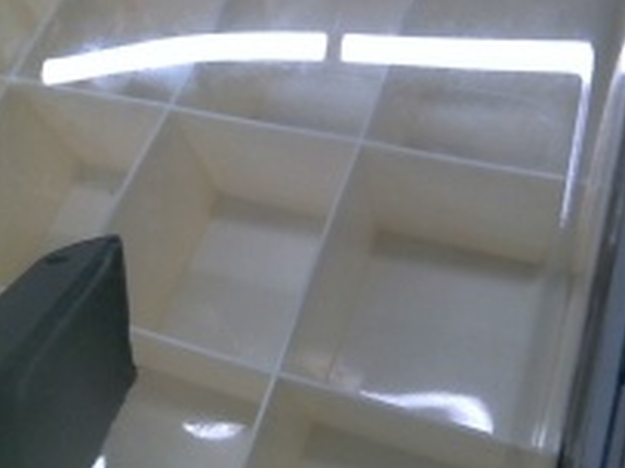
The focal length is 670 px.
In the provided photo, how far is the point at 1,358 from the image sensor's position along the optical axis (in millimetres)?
67

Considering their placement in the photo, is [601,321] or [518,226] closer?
[601,321]

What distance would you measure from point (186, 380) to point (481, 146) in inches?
4.62

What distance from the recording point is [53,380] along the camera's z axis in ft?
0.241

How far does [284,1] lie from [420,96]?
56mm

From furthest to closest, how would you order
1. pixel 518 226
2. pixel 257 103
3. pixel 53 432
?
1. pixel 257 103
2. pixel 518 226
3. pixel 53 432

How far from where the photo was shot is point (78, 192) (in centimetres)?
24.1

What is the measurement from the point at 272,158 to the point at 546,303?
0.089 m

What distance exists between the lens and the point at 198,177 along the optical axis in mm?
213

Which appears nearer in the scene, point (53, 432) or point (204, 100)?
point (53, 432)

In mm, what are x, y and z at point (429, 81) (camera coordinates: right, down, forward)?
(38, -49, 216)

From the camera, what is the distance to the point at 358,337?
0.649 feet

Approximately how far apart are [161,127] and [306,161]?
0.136ft

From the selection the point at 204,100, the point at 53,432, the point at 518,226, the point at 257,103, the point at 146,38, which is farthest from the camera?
the point at 146,38

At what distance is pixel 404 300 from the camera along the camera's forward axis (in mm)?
200

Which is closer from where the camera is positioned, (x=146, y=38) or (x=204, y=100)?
(x=204, y=100)

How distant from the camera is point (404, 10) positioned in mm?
207

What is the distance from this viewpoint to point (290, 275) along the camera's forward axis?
0.692ft

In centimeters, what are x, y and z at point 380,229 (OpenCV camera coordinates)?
(2.1, -0.1, 21.0)

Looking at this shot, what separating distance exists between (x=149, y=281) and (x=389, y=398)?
0.078 metres

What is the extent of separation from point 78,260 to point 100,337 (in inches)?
0.42

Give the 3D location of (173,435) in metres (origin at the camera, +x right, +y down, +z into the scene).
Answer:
(-0.040, 0.058, 0.194)

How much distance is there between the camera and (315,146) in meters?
0.181
